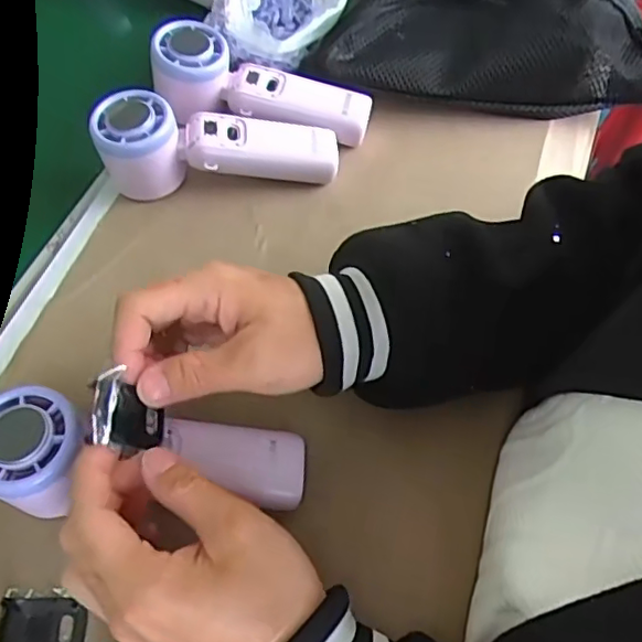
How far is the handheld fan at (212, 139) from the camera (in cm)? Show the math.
Edge pixels: (93, 144), (337, 144)
True size ≈ 17.2 cm
Size in pixels = 337 - 93 = 244 px
Focal length ≈ 650 px
Distance from the camera = focal length · true size / size in pixels = 650 · 17.2 / 244 = 45.8 cm
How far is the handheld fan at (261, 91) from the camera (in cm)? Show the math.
Edge pixels: (151, 67), (371, 98)
True size ≈ 16.5 cm
Size in pixels = √((371 - 151)² + (98 - 67)²) = 222 px
Distance from the camera = focal length · true size / size in pixels = 650 · 16.5 / 222 = 48.3 cm
